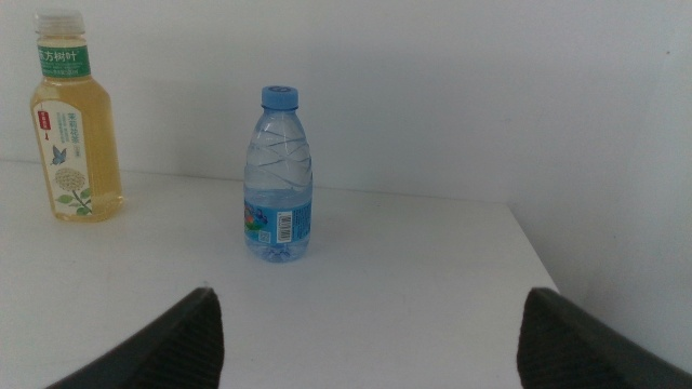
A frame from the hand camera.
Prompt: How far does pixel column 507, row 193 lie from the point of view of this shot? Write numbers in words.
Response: sixty-six centimetres

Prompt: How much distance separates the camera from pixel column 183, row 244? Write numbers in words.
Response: forty-nine centimetres

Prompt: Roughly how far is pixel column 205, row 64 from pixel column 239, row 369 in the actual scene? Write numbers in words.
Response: thirty-nine centimetres

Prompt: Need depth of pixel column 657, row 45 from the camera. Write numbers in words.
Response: fifty-seven centimetres

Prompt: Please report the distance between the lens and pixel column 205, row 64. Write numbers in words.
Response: sixty centimetres

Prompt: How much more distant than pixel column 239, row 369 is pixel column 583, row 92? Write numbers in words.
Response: twenty-four centimetres

